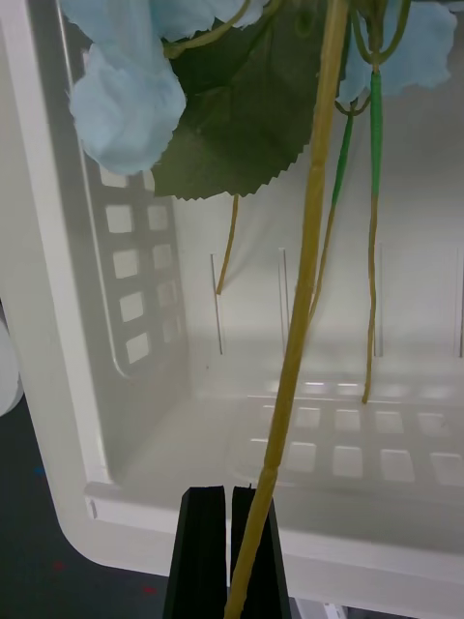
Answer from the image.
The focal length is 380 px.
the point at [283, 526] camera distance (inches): 6.8
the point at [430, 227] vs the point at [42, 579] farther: point at [42, 579]
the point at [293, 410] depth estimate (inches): 10.4
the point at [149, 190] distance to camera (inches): 9.7
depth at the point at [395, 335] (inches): 9.7
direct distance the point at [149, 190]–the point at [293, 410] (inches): 7.0
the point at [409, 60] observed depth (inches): 5.4
